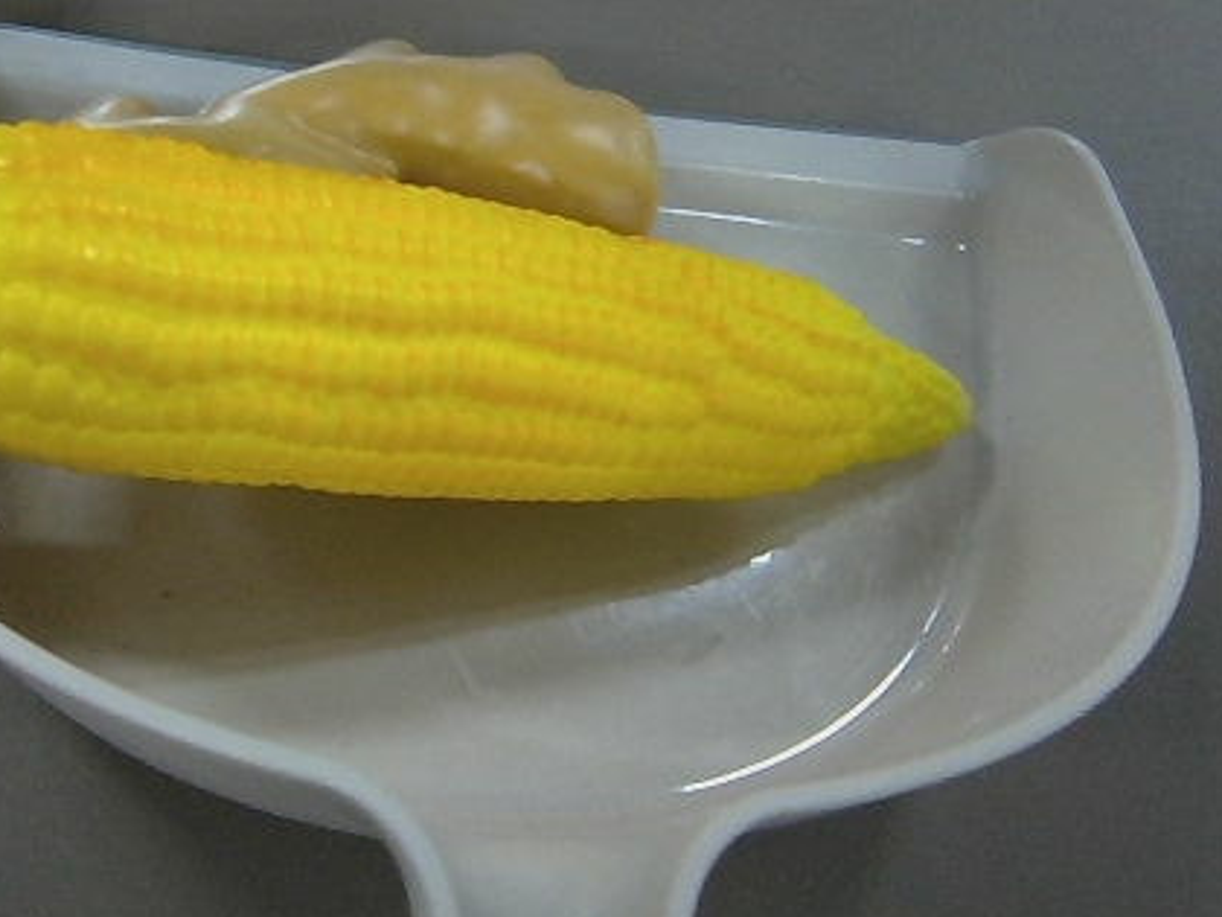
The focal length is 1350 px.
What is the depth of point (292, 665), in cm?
23.1
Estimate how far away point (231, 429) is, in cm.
19.1
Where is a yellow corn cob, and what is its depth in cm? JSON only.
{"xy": [129, 304], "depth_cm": 18.3}
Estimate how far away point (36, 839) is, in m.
0.217
